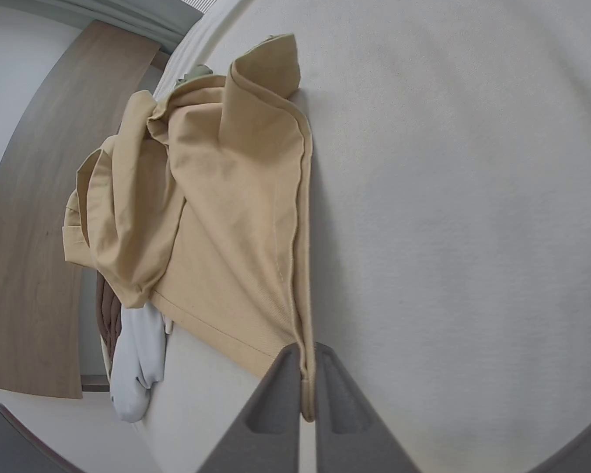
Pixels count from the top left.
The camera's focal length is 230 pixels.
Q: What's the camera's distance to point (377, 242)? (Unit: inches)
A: 3.6 inches, roughly.
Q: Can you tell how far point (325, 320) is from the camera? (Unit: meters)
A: About 0.102 meters.
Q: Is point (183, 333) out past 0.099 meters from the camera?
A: Yes.
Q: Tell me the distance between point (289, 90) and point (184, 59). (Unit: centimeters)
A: Close to 63.7 centimeters.
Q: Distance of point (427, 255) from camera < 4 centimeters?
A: No.
